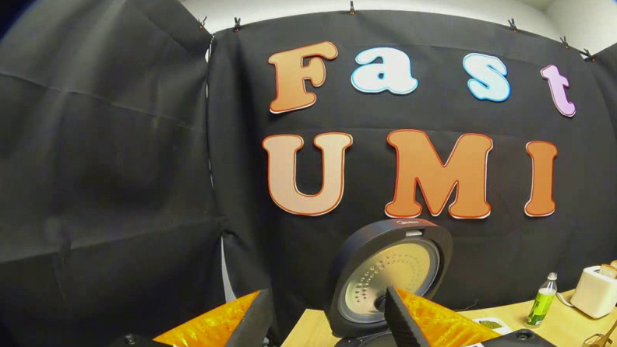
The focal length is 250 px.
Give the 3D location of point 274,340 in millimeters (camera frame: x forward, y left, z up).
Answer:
(979, 187, -945)

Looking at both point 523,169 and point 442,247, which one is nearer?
point 442,247

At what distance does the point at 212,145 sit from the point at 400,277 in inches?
34.36

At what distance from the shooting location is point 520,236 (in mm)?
610

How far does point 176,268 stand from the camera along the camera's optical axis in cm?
65.2

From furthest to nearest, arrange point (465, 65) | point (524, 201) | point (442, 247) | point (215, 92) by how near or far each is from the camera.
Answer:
1. point (215, 92)
2. point (465, 65)
3. point (524, 201)
4. point (442, 247)

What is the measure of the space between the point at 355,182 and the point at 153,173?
636 millimetres

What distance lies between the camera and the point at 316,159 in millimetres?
840

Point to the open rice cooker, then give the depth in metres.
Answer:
[379,338], 0.343 metres

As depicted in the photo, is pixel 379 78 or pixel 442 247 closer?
pixel 442 247

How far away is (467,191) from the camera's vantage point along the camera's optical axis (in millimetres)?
681

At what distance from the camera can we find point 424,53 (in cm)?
76.0

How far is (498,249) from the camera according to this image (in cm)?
63.3

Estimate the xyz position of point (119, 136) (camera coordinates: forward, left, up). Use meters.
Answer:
(0.513, 0.500, 0.118)

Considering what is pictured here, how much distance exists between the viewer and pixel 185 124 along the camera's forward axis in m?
0.822

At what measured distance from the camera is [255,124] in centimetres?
93.2

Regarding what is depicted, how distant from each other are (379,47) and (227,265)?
1167 mm

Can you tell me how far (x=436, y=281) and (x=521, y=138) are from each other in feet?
2.243
